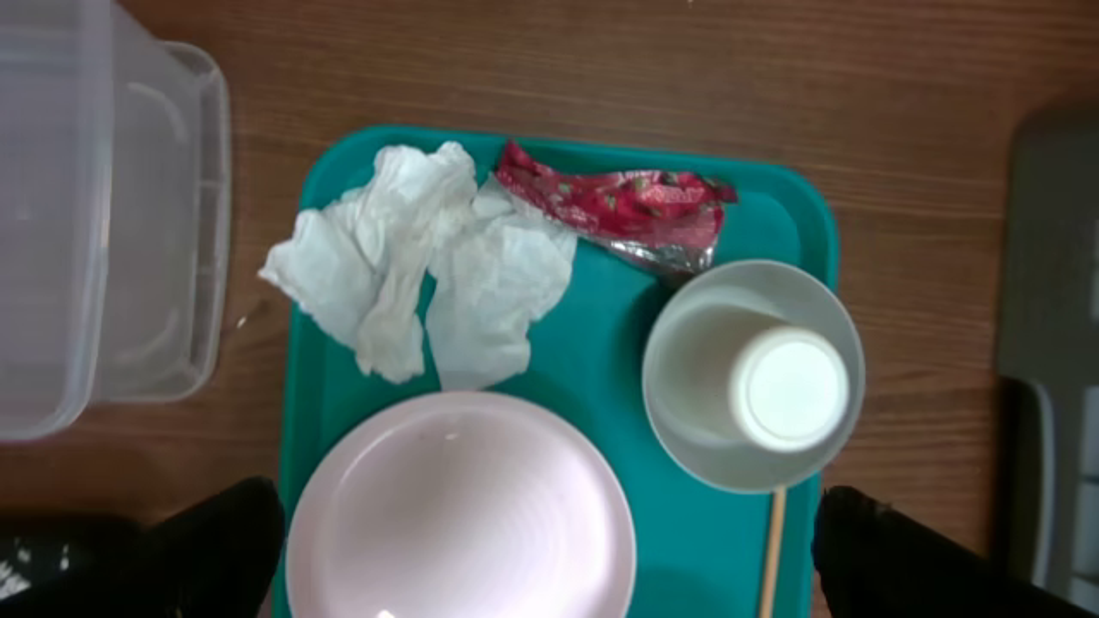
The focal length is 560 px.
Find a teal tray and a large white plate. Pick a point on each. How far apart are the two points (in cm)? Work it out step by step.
Teal tray: at (699, 524), depth ≈ 33.3 cm
Large white plate: at (464, 522), depth ≈ 31.1 cm
Difference in the image plane ≈ 13.8 cm
Depth difference = 33.3 - 31.1 = 2.2 cm
Total distance = √(difference in the image plane² + depth difference²) = √(13.8² + 2.2²) = 14.0 cm
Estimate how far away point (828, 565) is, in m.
0.091
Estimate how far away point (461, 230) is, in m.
0.290
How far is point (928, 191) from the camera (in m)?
0.346
